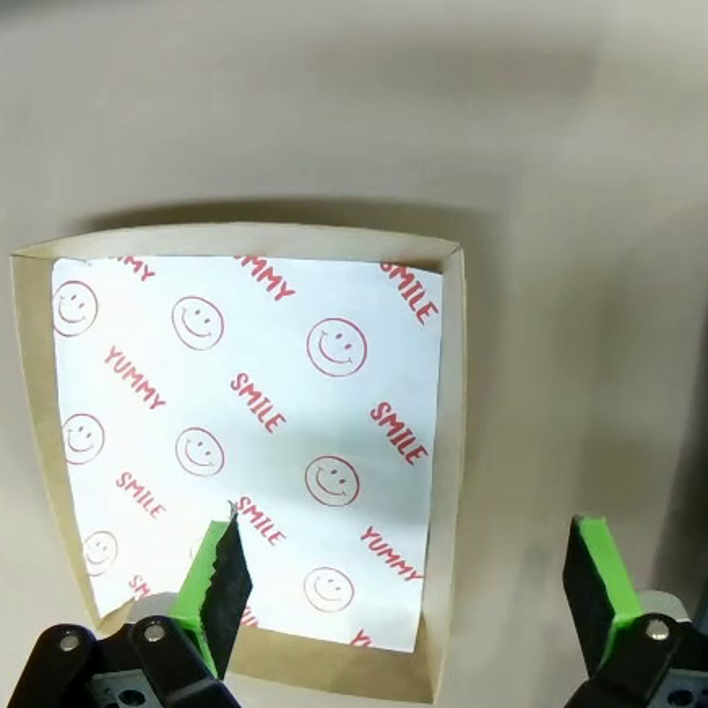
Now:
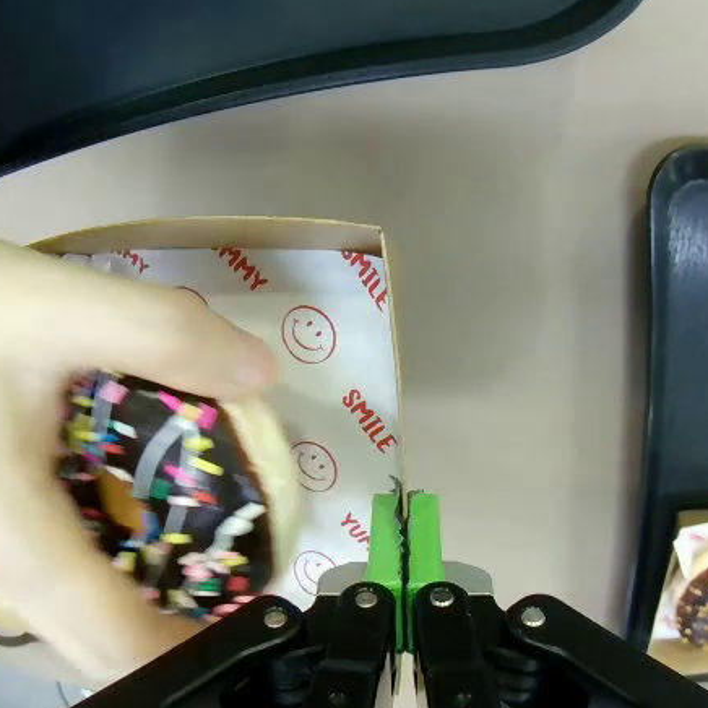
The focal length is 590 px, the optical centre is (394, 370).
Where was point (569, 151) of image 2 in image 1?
[625, 101]
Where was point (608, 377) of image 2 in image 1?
[634, 536]
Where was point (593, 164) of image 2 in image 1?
[670, 134]
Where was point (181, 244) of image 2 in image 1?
moved
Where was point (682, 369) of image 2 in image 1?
out of view
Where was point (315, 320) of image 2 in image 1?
moved
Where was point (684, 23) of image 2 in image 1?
out of view
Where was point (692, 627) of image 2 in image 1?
out of view
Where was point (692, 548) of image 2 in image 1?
out of view
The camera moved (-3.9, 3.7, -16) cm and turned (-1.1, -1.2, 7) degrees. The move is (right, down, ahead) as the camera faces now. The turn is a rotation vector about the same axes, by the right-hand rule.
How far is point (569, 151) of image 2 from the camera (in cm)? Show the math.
Match in image 1: (625, 101)
Lens distortion: too large to triangulate
Depth ≈ 29.6 cm
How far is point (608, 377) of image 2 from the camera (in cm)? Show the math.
Match in image 1: (634, 536)
Lens distortion: too large to triangulate
Depth ≈ 33.7 cm
